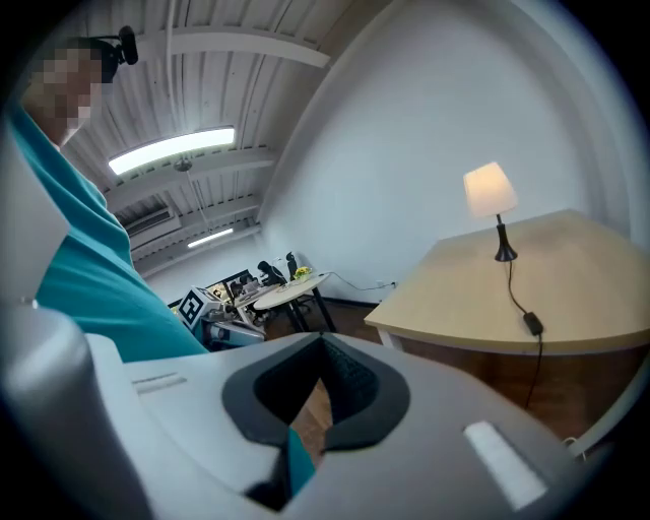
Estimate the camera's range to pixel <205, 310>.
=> 27.7 centimeters
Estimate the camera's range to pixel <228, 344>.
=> 25.8 centimeters
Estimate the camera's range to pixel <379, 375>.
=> 6.3 centimeters
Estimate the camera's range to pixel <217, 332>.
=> 26.1 centimeters
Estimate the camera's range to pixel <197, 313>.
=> 26.8 centimeters
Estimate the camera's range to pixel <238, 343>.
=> 25.5 centimeters
